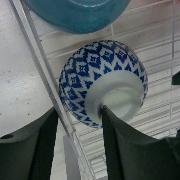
- depth of the patterned bowl @ [96, 71]: 14 cm
